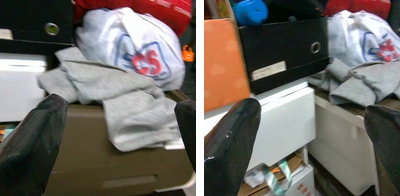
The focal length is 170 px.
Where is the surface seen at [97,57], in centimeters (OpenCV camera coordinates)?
(-0.2, -9.8, 39.8)

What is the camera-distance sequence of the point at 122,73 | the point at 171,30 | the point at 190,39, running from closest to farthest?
the point at 122,73
the point at 171,30
the point at 190,39

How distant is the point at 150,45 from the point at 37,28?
25.9 centimetres

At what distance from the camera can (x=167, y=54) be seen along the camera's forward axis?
43.1 centimetres

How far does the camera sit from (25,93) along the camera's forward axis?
41.4 cm

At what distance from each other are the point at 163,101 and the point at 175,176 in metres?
0.22

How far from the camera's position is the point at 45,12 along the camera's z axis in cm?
34.0

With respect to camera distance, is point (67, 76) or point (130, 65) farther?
point (130, 65)

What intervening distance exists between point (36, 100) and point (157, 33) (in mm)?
361

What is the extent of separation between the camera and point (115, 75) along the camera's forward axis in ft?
1.14

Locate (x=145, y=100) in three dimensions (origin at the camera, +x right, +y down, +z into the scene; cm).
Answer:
(9.1, 0.5, 31.4)

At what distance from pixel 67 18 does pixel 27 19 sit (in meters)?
0.08

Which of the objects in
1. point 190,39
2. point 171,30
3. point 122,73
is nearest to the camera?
point 122,73

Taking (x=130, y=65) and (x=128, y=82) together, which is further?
(x=130, y=65)

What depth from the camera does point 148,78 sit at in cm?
36.8

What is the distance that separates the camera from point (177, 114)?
0.321 feet

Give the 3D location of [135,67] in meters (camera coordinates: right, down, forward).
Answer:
(0.092, -0.074, 0.401)

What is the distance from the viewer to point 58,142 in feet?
0.28

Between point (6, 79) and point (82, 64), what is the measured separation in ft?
0.60

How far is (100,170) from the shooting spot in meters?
0.34

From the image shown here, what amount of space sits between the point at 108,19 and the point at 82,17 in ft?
0.39

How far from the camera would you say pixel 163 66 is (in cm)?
41.8
